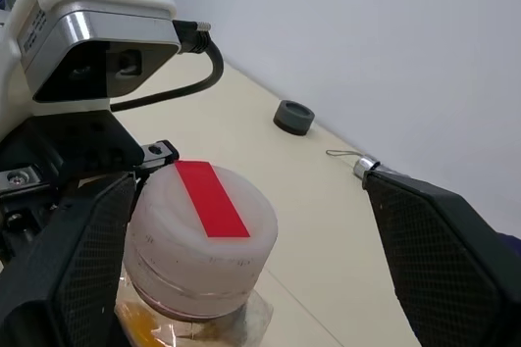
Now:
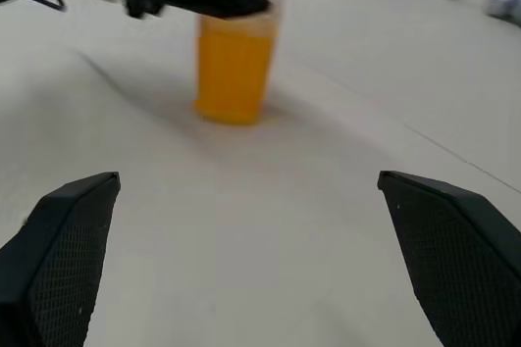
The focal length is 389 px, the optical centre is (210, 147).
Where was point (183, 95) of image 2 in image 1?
hidden
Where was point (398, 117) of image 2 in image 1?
[285, 283]
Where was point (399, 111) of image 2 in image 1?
[286, 276]
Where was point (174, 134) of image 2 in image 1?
hidden
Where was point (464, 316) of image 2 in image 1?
on the gripper
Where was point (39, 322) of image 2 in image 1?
on the gripper
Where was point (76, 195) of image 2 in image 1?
on the gripper
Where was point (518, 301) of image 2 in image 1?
on the gripper
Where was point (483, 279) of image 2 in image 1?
on the gripper
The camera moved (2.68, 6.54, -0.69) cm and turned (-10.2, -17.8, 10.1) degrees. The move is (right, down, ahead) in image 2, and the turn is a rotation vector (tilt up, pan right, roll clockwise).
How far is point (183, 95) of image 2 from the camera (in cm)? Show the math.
Match in image 1: hidden, so can't triangulate
Depth: about 35.5 cm
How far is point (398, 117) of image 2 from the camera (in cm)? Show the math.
Match in image 1: (285, 283)
Lens distortion: small
Without the rotation = (285, 283) rotated by (10.2, 17.8, -10.1) degrees = (436, 193)
Parallax in y = 193 - 117 = 76 px
Pixels from centre = 193 - 147 = 46 px
Depth = (focal length * move down - pixels from centre * move ahead) / parallax = (389 * 6.54 - 46 * (-0.69)) / 76 = (2544.06 - (-31.74)) / 76 = 2575.8 / 76 = 33.9 cm
